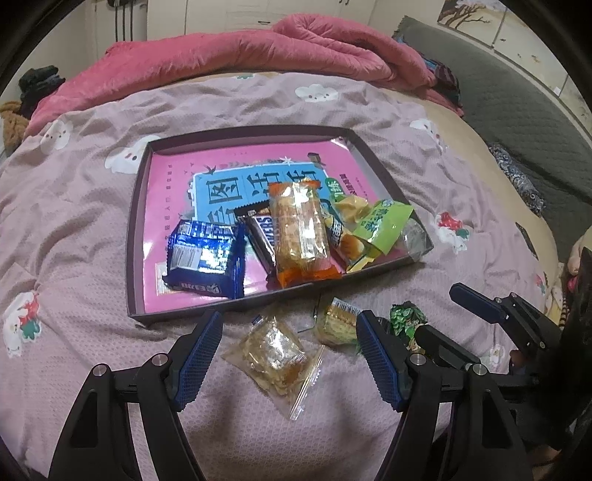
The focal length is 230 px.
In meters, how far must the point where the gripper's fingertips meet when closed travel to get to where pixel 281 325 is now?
0.045

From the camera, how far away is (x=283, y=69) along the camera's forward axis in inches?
21.08

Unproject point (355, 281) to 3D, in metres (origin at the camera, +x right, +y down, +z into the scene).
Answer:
(0.061, 0.027, 0.211)

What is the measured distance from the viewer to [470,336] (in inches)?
7.69

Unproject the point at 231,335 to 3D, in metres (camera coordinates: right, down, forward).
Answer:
(-0.048, 0.065, 0.168)

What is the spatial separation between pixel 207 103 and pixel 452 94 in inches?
58.07

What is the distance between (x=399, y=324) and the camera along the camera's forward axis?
18.4 centimetres

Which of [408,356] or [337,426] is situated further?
[337,426]

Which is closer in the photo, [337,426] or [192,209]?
[337,426]

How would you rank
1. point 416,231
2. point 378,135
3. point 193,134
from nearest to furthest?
point 416,231 < point 193,134 < point 378,135

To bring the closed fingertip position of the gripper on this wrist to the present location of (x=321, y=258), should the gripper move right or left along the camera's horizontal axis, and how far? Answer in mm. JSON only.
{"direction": "right", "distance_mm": 23}

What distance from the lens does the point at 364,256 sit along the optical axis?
210mm

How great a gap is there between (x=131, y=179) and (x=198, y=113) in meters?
0.164

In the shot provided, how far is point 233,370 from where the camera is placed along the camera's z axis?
157 millimetres

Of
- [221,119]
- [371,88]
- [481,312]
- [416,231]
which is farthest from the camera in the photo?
[371,88]

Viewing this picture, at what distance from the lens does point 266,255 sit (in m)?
0.197

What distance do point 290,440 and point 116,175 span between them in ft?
1.073

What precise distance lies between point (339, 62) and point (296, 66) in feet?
0.503

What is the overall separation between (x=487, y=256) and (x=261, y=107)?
1.490 ft

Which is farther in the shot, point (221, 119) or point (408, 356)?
point (221, 119)

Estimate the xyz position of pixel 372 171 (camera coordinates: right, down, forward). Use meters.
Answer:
(0.116, -0.117, 0.296)

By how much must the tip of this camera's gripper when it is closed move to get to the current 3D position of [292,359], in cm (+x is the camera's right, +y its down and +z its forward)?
(0.1, 4.1, 2.0)

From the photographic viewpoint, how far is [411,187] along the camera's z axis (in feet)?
0.993

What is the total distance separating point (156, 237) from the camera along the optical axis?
199 mm

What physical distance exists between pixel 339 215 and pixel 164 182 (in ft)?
0.678

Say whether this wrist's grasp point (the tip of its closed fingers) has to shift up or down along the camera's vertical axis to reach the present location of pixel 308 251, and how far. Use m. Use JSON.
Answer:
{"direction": "up", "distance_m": 0.036}

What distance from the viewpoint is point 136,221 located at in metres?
0.185
